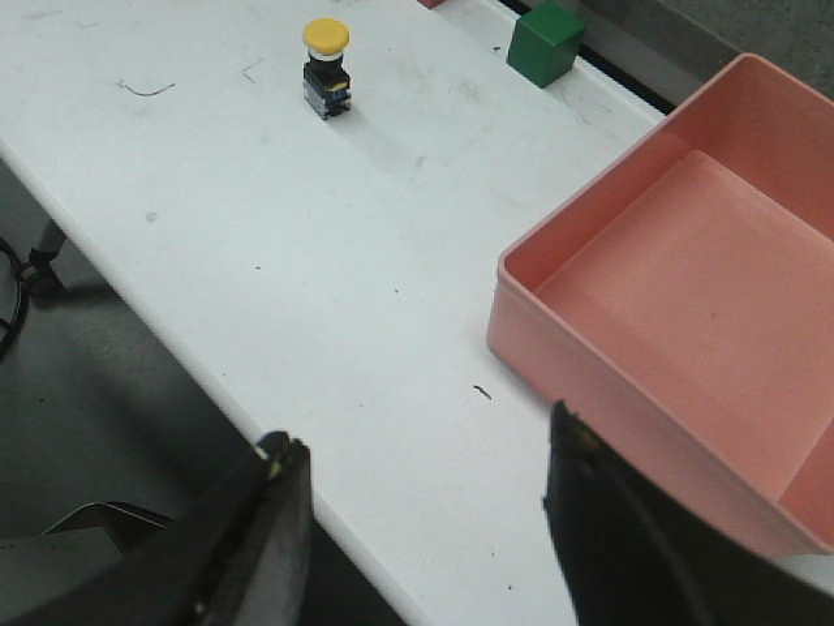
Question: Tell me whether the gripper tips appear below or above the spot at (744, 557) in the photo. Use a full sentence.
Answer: In the photo, the gripper tips are above the spot at (744, 557).

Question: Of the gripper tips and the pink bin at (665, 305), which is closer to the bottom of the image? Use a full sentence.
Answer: The gripper tips are nearer the bottom of the image than the pink bin at (665, 305).

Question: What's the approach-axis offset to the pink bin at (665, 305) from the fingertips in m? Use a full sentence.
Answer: Looking down the gripper's axis, the fingertips are behind the pink bin by 0.372 meters.

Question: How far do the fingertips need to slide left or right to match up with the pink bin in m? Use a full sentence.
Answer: The lateral shift required before the jaws line up with the pink bin is 0.190 meters to the right.

